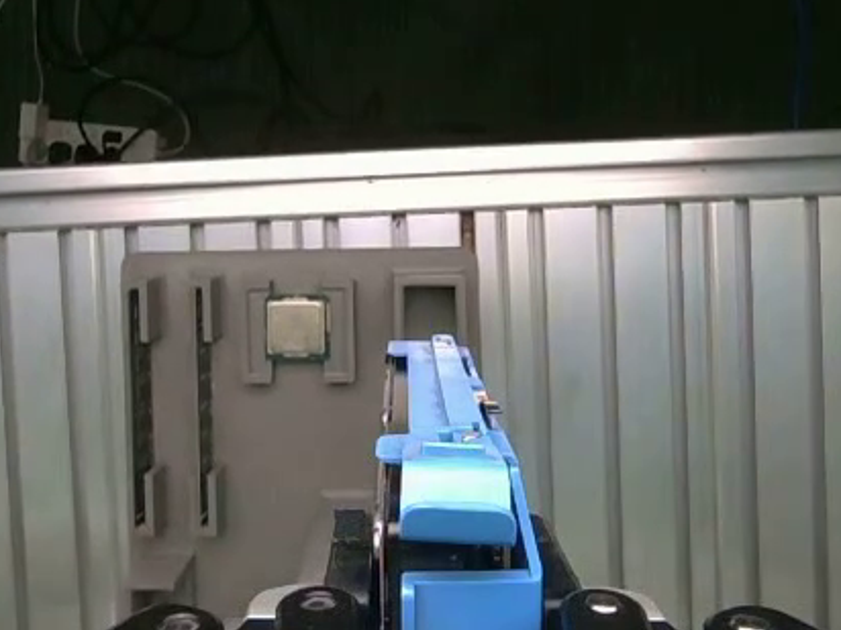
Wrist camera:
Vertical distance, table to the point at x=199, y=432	2.8 centimetres
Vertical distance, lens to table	47.2 centimetres
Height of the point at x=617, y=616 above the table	36.6 centimetres
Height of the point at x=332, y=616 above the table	37.1 centimetres
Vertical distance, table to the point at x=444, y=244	0.0 centimetres
